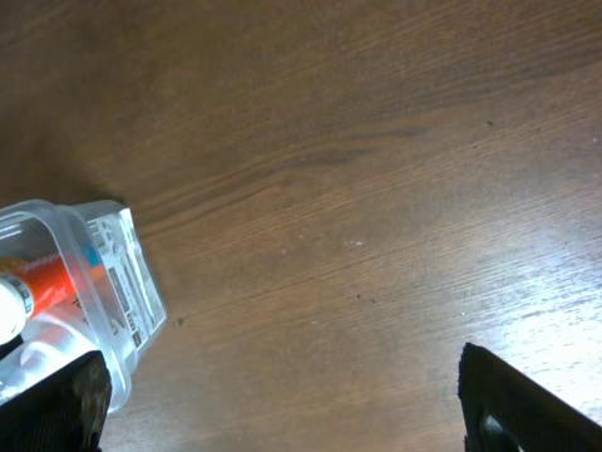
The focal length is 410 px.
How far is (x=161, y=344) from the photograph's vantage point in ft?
1.08

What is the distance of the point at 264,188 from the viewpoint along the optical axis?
0.30 meters

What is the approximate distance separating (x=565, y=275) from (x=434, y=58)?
0.577ft

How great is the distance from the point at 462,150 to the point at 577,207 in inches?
3.41

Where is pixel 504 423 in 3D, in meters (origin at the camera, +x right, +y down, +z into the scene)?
(0.038, 0.037, 0.078)

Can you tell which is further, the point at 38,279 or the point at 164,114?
the point at 164,114

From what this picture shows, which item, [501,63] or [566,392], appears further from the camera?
[566,392]

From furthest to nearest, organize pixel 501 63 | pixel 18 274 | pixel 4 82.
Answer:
pixel 4 82 > pixel 501 63 > pixel 18 274

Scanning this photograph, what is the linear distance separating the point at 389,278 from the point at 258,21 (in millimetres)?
204

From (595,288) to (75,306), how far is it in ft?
1.12

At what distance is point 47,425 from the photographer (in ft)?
0.23

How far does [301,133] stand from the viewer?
0.29 metres

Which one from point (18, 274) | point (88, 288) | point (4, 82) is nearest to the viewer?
point (18, 274)

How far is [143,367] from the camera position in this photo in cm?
33.5

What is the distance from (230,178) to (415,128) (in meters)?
0.14

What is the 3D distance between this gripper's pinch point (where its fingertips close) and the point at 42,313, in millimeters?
181

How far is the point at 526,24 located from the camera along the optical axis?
0.27 metres

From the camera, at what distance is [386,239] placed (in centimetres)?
30.1

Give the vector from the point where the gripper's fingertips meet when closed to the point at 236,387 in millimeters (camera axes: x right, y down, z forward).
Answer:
(-46, 99, 239)

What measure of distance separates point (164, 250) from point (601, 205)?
0.31 meters

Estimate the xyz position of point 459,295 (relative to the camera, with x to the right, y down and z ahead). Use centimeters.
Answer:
(11.5, 5.1, 30.6)

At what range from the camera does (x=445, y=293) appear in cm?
30.6

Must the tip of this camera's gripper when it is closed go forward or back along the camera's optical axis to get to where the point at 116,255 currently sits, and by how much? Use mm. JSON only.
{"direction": "forward", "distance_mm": 169}

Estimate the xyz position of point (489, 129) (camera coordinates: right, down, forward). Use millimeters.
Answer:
(126, -64, 282)

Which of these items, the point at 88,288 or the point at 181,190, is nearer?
the point at 88,288

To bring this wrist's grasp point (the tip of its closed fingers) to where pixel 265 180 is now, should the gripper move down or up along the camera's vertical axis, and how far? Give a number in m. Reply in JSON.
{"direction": "up", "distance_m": 0.068}

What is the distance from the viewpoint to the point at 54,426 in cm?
7.2
